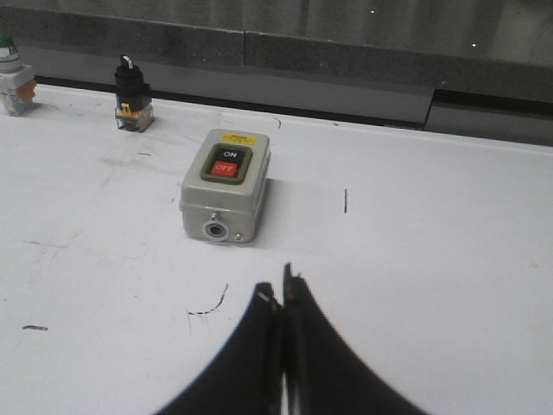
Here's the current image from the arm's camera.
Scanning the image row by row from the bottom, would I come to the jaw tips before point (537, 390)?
No.
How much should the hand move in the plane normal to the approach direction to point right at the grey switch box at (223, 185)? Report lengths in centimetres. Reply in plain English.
The sideways and vertical offset from the gripper's axis to the grey switch box at (223, 185) is 4.2 cm to the left and 3.1 cm down.
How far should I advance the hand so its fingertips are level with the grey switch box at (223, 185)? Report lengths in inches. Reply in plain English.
The fingertips would come level with the grey switch box at (223, 185) after a forward move of 7.8 in.
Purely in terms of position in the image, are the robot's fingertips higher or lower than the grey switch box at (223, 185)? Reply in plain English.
In the image, the robot's fingertips appear lower than the grey switch box at (223, 185).
